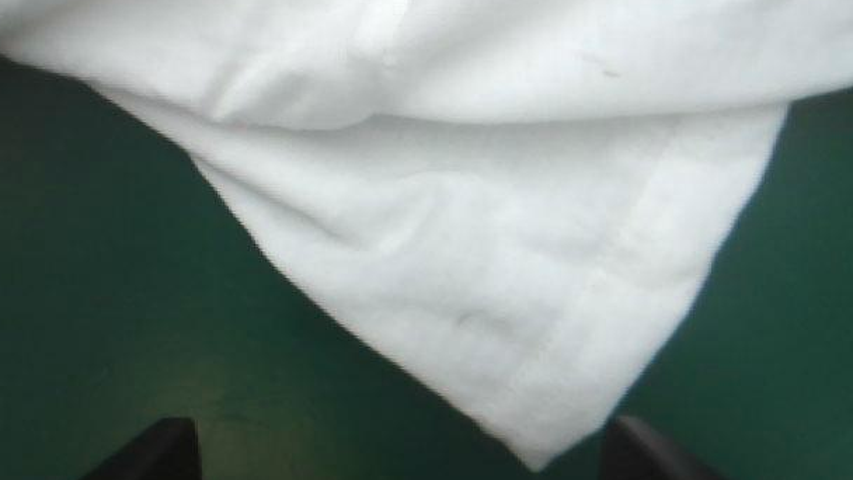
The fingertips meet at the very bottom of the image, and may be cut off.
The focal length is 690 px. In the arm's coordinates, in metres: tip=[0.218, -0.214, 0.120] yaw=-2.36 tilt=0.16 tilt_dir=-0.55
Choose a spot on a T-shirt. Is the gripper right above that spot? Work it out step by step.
T-shirt: pixel (518, 334)
Spot straight below the gripper: (411, 390)
Gap right in the picture ~ 0.023 m
Gap up in the picture ~ 0.015 m
Picture right, in the arm's axes = (cos(yaw), sin(yaw)) = (cos(-2.36), sin(-2.36)) = (-0.710, -0.704)
Picture up, in the arm's axes = (-sin(yaw), cos(yaw)) = (0.704, -0.710)
Move = gap right * picture right + gap up * picture up = 0.023 * (-0.710, -0.704) + 0.015 * (0.704, -0.710) = (-0.006, -0.027) m
Target = tip + move = (0.218, -0.214) + (-0.006, -0.027) = (0.212, -0.241) m
Length of the move = sqrt((-0.006)**2 + (-0.027)**2) = 0.028 m
Lined up (within 0.02 m)? 0.028 >= 0.02, so no
